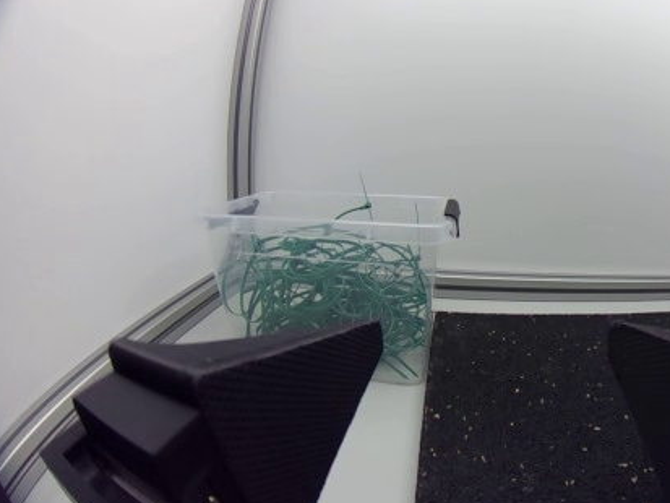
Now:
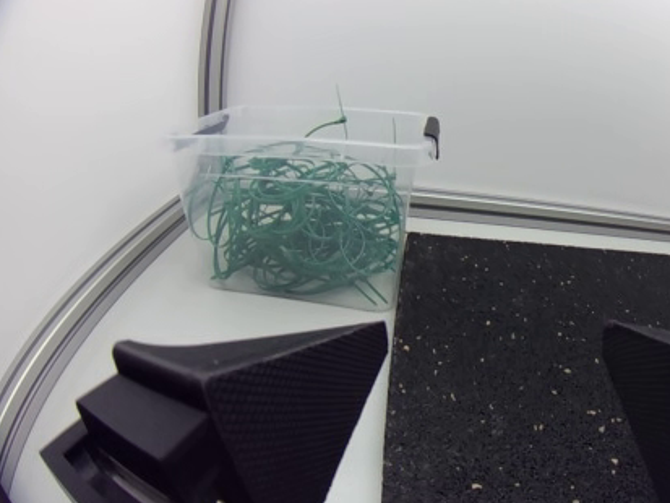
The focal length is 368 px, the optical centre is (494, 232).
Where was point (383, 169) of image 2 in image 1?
[408, 251]
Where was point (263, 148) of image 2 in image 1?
[293, 230]
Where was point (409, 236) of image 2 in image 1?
[437, 315]
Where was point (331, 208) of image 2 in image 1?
[361, 289]
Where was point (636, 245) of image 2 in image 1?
[661, 306]
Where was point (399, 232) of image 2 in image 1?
[427, 311]
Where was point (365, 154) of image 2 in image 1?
[391, 234]
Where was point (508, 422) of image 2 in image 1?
[539, 479]
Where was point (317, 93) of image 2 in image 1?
[341, 181]
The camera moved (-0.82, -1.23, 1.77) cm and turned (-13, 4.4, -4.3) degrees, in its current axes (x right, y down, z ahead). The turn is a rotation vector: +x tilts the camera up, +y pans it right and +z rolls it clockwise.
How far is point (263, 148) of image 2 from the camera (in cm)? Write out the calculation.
In image 1: (293, 230)
Lens distortion: too large to triangulate
Depth: about 25.4 cm
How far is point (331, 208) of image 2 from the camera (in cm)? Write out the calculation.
In image 1: (361, 289)
Lens distortion: too large to triangulate
Depth: about 29.5 cm
